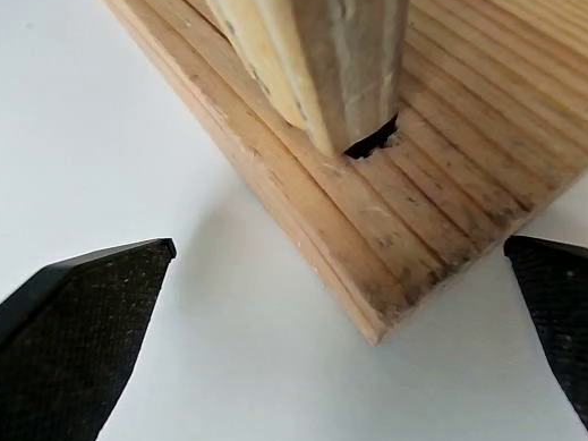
Which is at a greater distance from the camera, point (459, 103) or point (236, 201)?

Point (236, 201)

Estimate depth: point (354, 144). Report lengths in inches.

3.3 in

how far is it point (459, 103) to point (422, 76)
Report lengths in inches.

0.5 in

camera to point (422, 76) distance pls
Report lengths in inches.

3.7 in

What's the depth to point (461, 430) in inches?

3.3 in

Q: distance between point (236, 201) and point (513, 180) in inches?

3.4 in

Say the depth of point (513, 180). Report lengths in inches.

3.1 in

depth of point (264, 425)
Report lengths in inches.

3.6 in

